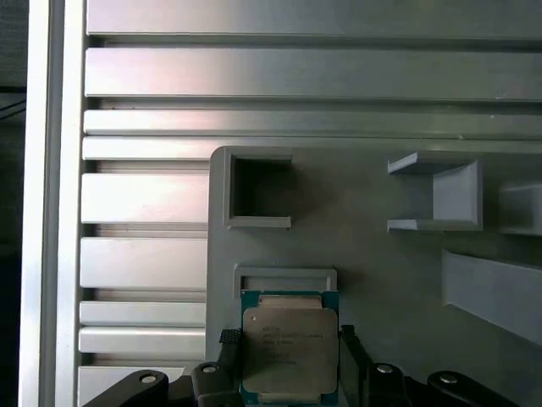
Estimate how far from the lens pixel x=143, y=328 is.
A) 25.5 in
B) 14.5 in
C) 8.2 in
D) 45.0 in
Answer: C)
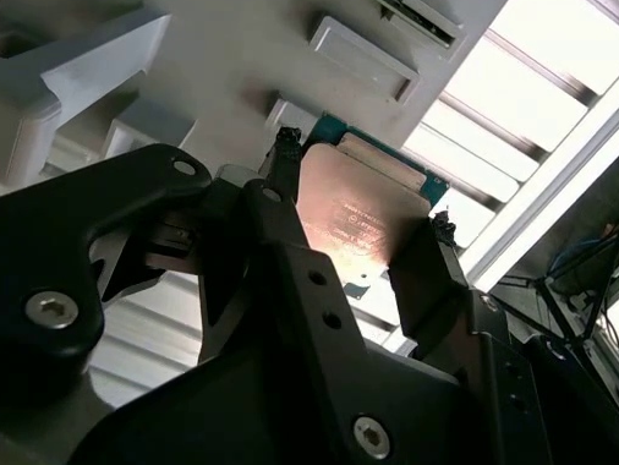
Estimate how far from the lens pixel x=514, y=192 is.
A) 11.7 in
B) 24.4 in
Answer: A)
